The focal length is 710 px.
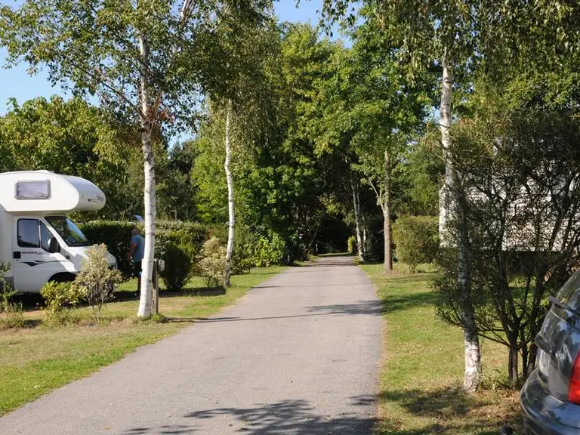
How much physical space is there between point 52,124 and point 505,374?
32939mm

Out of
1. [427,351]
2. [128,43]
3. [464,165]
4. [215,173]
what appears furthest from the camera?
[215,173]

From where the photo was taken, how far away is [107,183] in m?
40.5

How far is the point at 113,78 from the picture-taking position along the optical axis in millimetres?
14056

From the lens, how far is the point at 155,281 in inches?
602

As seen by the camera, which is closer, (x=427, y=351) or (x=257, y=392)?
(x=257, y=392)

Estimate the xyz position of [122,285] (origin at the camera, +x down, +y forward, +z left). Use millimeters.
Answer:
(2250, 23139, 5508)

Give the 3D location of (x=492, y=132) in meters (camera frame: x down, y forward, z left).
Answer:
(-0.80, 6.76, -1.91)

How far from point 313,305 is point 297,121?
17.2 meters

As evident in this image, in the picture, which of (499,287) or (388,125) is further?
(388,125)

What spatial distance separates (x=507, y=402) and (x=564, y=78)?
27.4 metres

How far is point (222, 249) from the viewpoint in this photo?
24799 millimetres

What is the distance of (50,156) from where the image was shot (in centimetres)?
3674

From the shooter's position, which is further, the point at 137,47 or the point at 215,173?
the point at 215,173

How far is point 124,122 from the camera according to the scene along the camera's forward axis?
14.4m

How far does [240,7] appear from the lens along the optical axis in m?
14.2

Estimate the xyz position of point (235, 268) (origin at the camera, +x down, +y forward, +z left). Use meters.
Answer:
(2.26, 31.32, 2.43)

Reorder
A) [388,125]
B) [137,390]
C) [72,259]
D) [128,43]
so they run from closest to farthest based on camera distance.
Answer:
[137,390] → [128,43] → [72,259] → [388,125]

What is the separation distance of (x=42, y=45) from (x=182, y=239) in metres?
11.2

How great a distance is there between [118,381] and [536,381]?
5901 millimetres

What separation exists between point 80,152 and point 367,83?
20.6m

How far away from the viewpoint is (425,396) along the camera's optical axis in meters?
7.56

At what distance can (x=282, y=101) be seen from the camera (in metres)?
25.0
